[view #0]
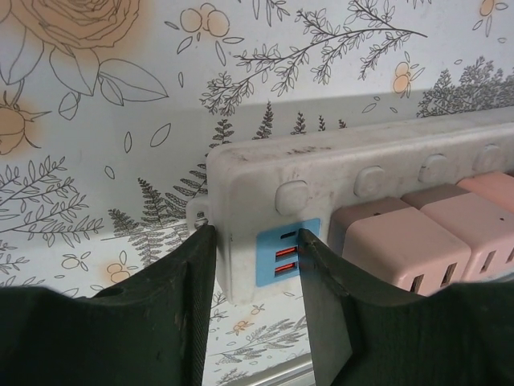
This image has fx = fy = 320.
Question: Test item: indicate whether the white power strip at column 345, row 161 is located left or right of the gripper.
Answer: right

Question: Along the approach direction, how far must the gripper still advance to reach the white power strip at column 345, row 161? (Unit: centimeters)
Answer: 1.9

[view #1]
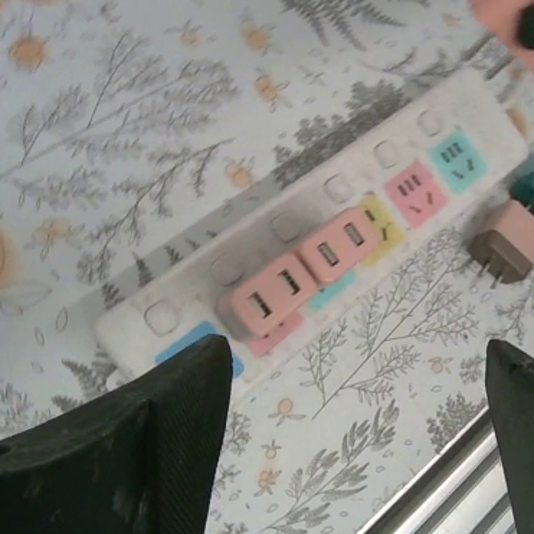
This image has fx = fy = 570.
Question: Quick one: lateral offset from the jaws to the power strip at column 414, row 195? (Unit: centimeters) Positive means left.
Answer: -3.7

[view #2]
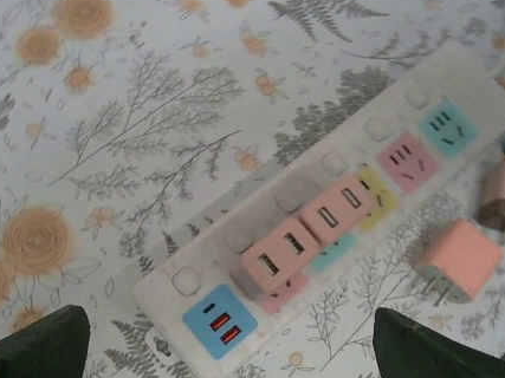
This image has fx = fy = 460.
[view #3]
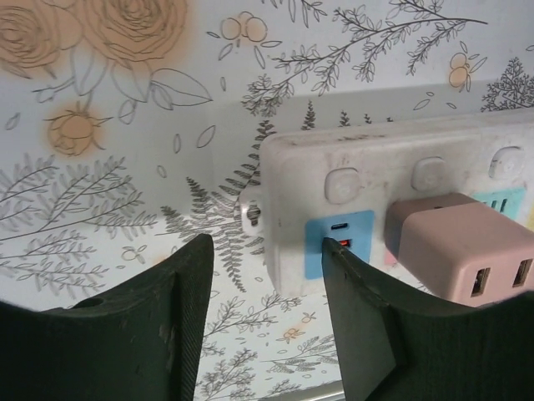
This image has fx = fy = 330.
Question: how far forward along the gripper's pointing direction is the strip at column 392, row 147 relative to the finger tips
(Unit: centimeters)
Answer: 2.5

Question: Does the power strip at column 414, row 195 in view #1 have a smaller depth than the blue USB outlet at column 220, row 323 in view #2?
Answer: no

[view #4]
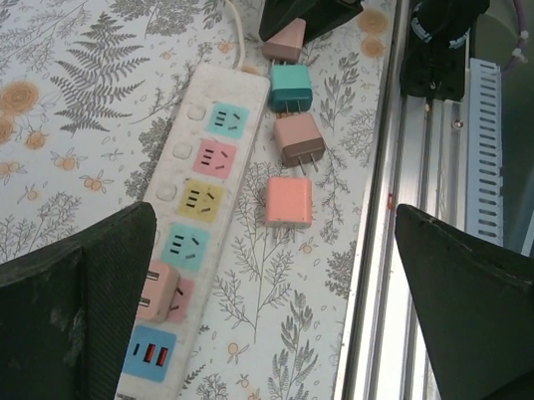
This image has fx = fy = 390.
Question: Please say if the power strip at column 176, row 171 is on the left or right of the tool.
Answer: left

